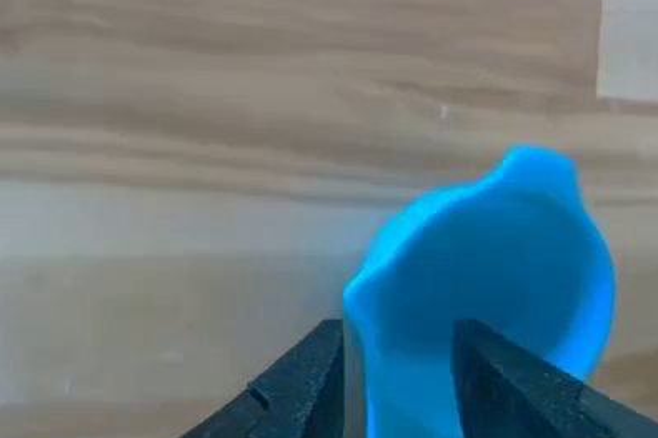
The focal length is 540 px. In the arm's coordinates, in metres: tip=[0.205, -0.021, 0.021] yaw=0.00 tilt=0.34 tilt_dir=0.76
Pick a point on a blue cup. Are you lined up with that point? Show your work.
Blue cup: pixel (488, 253)
Where the gripper would land: (390, 327)
Error right in the image ≈ 0.023 m
Error up in the image ≈ 0.015 m
Image right, in the arm's axes = (cos(yaw), sin(yaw)) = (cos(0.00), sin(0.00)) = (1.000, 0.000)
Image up, in the arm's axes = (-sin(yaw), cos(yaw)) = (0.000, 1.000)
Move = error right × image right + error up × image up = 0.023 × (1.000, 0.000) + 0.015 × (0.000, 1.000) = (0.023, 0.015) m
New position = tip + move = (0.205, -0.021) + (0.023, 0.015) = (0.228, -0.006) m
Distance to move = √(0.023² + 0.015²) = 0.027 m
Lined up (within 0.02 m)? 0.027 ≥ 0.02, so no
